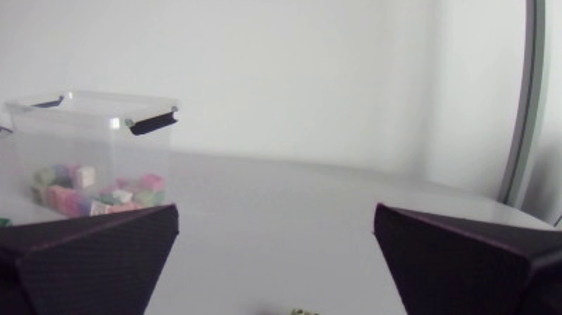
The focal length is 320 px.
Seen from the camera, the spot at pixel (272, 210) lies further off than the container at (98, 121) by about 21.6 cm.
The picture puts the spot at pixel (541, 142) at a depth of 80.9 cm.
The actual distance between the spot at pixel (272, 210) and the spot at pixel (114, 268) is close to 48.3 cm.
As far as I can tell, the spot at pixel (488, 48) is 73.0 cm from the camera.
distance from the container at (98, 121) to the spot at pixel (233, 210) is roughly 27.6 cm
